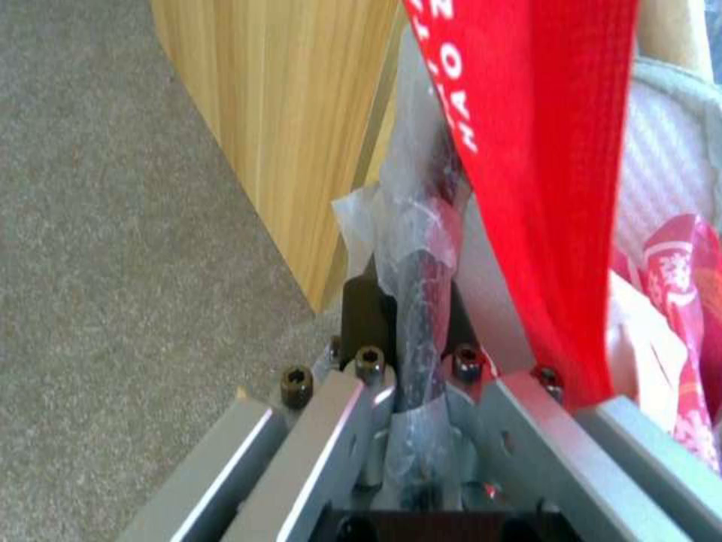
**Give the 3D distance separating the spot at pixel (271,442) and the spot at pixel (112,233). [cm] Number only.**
39.4

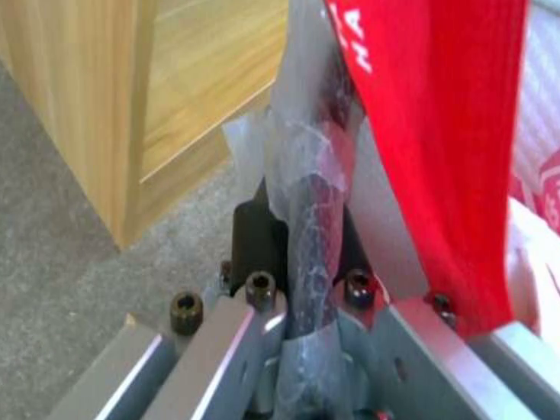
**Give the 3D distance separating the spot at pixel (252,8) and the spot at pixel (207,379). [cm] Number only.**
46.5

